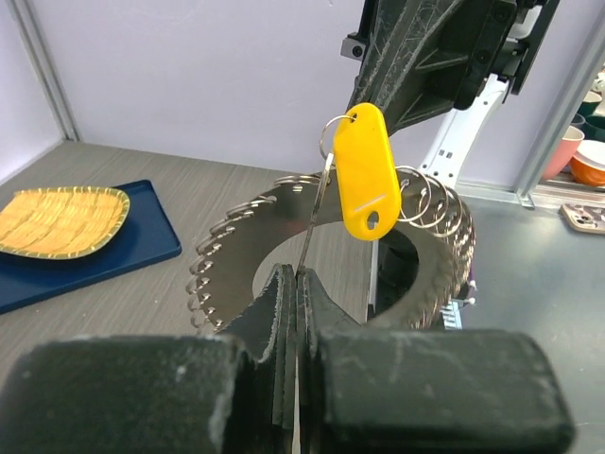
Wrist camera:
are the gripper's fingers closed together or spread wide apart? closed together
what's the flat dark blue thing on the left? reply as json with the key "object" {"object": "tray"}
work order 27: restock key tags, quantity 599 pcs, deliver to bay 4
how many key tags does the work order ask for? 599 pcs
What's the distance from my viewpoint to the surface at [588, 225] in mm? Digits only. 669
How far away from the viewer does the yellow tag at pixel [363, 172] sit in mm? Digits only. 122
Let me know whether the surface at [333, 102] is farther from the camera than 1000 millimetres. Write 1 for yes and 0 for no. 0
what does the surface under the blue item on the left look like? it's a flat grey-brown surface with a wood-like grain.
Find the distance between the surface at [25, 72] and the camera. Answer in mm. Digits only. 741
